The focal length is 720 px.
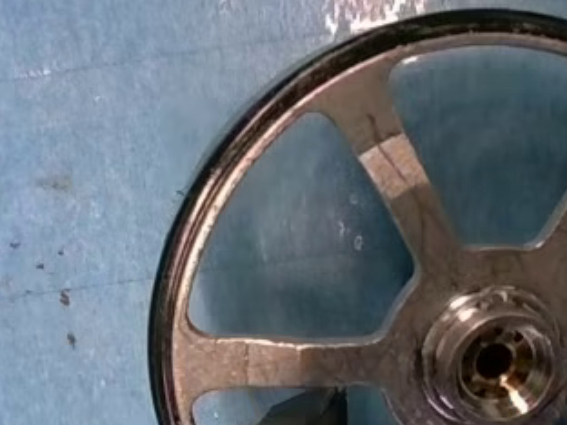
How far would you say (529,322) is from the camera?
94 millimetres

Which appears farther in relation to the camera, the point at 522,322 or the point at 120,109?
the point at 120,109

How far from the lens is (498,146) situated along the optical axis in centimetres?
10.6

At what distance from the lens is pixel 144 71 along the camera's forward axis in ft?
0.376

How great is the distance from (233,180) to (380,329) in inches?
1.17

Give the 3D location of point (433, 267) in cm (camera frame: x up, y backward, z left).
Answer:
(-0.8, -9.8, -2.1)

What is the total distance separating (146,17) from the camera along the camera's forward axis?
4.48 inches

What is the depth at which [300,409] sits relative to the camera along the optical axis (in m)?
0.093

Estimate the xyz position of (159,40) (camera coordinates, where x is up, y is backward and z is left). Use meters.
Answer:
(0.025, -0.114, 0.018)

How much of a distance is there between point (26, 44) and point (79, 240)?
3.0 centimetres

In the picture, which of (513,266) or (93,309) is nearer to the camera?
(513,266)

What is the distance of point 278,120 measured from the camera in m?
0.103

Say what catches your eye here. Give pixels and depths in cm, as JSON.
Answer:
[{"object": "spoked rotor", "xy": [397, 187], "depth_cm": 9.9}, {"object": "small hub", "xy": [493, 365], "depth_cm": 9.6}]

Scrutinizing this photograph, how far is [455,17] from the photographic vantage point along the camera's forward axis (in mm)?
102

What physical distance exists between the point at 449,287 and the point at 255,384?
1.27 inches

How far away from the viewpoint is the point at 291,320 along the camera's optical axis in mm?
114

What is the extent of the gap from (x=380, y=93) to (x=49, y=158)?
5.2cm
